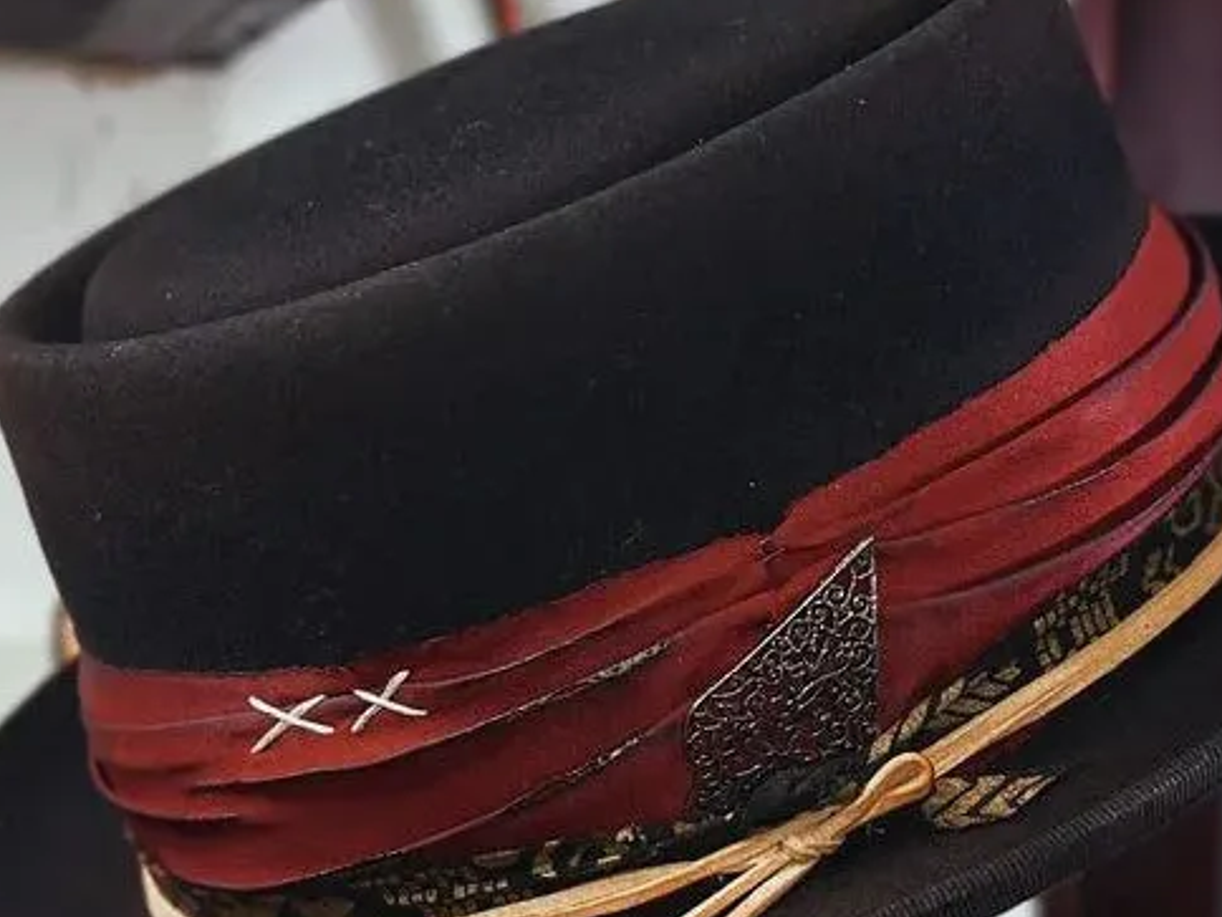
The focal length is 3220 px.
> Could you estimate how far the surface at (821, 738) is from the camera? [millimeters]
536 millimeters
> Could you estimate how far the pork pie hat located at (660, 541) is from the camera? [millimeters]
534 millimeters
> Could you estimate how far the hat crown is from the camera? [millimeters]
515 millimeters
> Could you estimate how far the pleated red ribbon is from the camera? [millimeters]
530 millimeters
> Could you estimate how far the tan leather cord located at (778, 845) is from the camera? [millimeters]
532 millimeters
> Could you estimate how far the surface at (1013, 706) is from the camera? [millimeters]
540 millimeters
